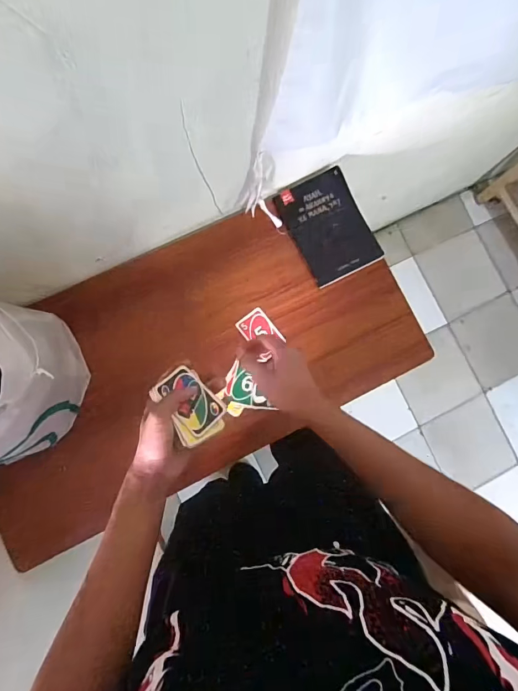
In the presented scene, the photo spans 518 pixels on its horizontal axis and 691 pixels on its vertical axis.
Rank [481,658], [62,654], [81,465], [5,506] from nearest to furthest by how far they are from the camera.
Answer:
[481,658] → [62,654] → [5,506] → [81,465]

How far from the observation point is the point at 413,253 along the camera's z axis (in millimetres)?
1521

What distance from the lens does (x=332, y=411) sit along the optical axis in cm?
48.0

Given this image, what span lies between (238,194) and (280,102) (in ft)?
0.740

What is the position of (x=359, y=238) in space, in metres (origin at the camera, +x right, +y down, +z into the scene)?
(0.187, -0.198, 0.718)

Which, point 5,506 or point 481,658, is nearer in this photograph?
point 481,658

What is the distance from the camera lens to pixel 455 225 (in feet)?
5.053

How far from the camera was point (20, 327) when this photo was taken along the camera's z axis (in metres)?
0.471

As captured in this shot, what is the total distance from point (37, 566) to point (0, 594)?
0.063 m

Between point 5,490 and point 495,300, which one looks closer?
point 5,490

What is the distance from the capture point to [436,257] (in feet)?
4.981

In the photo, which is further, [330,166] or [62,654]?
[330,166]

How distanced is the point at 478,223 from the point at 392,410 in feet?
2.694

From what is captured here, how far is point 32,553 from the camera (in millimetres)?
639

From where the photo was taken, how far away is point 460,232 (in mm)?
1545

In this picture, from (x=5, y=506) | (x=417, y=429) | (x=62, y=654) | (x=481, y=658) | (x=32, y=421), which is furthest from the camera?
(x=417, y=429)

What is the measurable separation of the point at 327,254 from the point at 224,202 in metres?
0.207

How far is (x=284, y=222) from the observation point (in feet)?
2.373

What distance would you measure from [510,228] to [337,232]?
1.190 meters

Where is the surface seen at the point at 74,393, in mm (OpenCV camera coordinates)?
(-296, 78, 622)

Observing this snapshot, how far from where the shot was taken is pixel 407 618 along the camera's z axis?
0.249m

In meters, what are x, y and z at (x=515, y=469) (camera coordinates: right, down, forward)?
(0.987, 0.478, 1.487)

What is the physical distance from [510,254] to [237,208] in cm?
134.2
